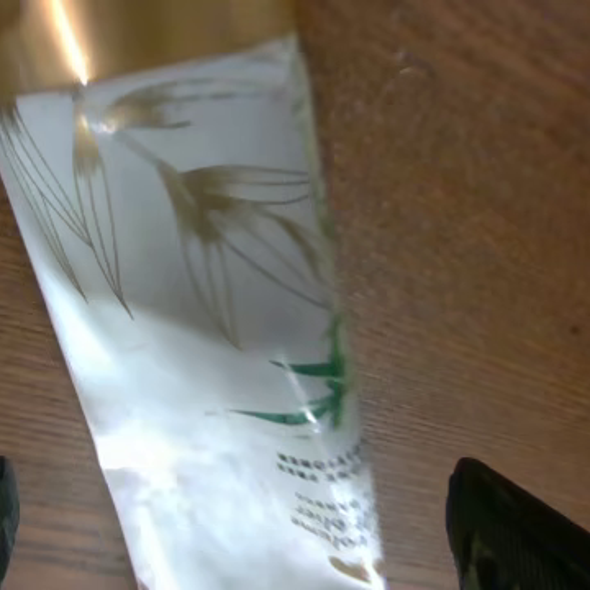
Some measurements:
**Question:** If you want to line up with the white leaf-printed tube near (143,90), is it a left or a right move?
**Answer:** left

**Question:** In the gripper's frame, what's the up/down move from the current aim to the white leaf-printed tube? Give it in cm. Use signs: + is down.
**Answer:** -6.4

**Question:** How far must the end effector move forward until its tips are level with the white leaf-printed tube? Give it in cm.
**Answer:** 3.5

